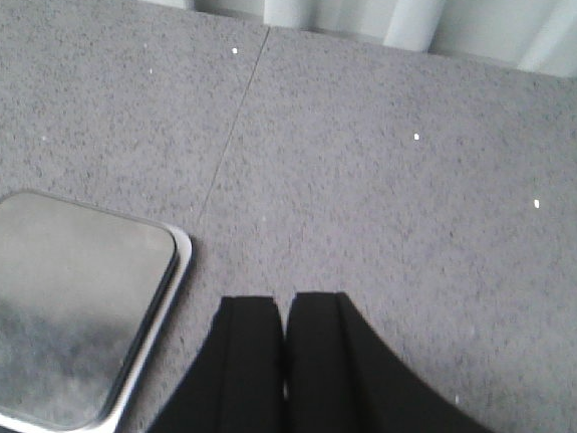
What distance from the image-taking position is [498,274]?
1.277 feet

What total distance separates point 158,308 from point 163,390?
0.052m

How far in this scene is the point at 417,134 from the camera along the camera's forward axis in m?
0.455

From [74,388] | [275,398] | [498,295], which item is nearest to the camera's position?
[275,398]

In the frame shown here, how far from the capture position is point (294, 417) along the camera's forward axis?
76mm

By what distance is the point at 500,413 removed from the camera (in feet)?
1.111

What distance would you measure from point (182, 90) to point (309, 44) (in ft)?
0.468

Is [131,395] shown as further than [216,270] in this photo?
No

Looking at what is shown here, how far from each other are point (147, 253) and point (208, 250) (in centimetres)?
5.7

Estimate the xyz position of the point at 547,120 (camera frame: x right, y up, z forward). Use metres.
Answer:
(0.243, 0.091, 0.475)

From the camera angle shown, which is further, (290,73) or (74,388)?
(290,73)

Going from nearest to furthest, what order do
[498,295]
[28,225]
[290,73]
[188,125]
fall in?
[28,225]
[498,295]
[188,125]
[290,73]

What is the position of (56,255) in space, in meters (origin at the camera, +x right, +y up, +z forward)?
(-0.156, -0.026, 0.331)

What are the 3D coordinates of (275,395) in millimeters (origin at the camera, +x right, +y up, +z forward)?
(-2, -27, 77)

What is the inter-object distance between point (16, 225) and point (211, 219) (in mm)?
138

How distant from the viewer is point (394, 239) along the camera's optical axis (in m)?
0.398

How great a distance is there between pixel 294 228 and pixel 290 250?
0.065 feet

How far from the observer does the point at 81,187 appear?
1.314ft

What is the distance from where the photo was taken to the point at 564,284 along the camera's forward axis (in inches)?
15.32

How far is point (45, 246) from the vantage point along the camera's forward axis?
33.3 centimetres

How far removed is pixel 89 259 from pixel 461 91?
14.62 inches

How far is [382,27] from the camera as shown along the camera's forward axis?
52.0 cm

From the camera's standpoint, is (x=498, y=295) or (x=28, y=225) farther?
(x=498, y=295)
